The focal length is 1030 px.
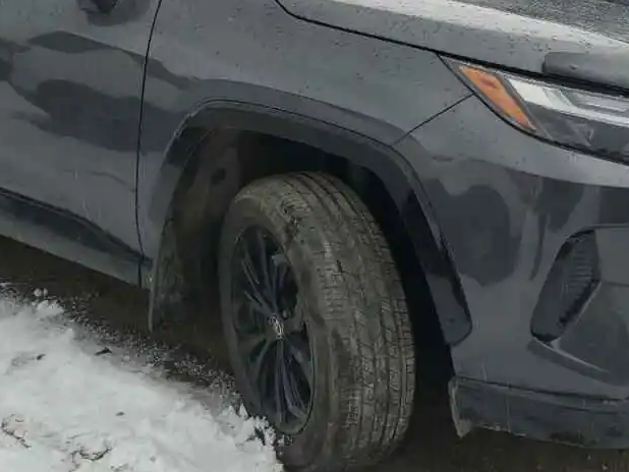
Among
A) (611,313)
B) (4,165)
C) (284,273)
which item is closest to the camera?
(611,313)

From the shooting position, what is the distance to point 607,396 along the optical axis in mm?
2259

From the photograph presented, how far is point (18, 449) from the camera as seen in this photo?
9.34 feet

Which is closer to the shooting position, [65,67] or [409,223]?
[409,223]

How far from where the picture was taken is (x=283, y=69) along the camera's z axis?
251 centimetres

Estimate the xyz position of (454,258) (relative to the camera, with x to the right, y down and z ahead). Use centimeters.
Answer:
(31, 5, 231)

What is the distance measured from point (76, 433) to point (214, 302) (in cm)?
54

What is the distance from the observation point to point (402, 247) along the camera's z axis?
2.57 meters

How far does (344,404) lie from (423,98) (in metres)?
0.75

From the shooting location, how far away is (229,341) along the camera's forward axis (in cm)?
291

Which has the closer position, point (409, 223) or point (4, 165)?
point (409, 223)

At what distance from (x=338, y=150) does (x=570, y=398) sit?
0.75 m

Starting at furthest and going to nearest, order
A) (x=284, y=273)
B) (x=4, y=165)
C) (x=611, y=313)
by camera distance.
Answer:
1. (x=4, y=165)
2. (x=284, y=273)
3. (x=611, y=313)

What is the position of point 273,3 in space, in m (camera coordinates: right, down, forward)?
(-0.11, -0.60, 2.62)

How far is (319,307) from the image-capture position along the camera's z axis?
96.8 inches

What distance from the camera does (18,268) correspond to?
409 centimetres

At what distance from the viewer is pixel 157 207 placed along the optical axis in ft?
9.25

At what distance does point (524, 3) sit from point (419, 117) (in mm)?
661

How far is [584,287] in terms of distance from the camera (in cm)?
222

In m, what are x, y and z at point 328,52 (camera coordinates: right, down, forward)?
(0.03, -0.44, 2.47)

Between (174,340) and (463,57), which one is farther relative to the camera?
(174,340)

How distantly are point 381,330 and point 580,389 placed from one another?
1.51 ft

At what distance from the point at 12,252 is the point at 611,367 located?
9.04ft
